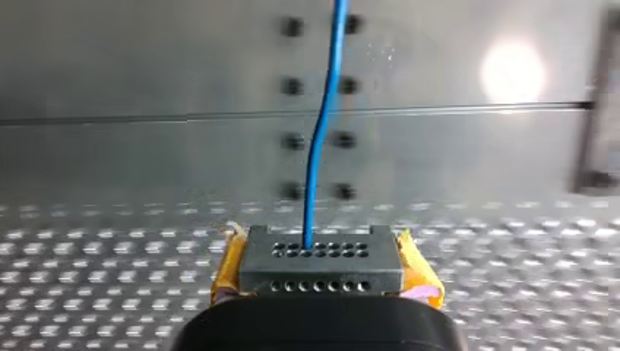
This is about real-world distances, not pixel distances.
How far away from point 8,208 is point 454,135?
272 mm

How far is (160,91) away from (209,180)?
5.7 cm

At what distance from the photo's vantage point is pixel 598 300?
0.870ft

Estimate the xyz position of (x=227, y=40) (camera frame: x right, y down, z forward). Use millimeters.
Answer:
(-45, -79, 237)

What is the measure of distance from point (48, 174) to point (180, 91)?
9.9cm

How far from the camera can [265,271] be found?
0.350 ft

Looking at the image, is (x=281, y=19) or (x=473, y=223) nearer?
(x=281, y=19)

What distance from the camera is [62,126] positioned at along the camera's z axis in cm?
25.7

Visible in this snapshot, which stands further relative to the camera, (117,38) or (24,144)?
(24,144)

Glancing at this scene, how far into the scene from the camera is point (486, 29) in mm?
226

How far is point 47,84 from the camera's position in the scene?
0.25 meters

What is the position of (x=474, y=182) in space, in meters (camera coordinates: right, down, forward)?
(0.092, -0.003, 0.249)

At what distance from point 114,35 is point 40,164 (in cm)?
9.2

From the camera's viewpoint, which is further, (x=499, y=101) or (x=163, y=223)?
(x=163, y=223)

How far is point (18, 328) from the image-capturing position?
0.980 feet

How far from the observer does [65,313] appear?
0.961ft

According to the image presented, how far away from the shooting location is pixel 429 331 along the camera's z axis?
0.08 meters

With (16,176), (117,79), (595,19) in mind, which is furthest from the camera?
(16,176)

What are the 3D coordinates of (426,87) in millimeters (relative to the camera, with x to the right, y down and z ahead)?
(61, -54, 237)

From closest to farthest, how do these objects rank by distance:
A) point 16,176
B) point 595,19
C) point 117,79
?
1. point 595,19
2. point 117,79
3. point 16,176

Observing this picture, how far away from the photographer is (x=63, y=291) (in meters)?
0.29

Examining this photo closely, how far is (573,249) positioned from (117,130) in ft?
0.90

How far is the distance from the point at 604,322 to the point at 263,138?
235mm
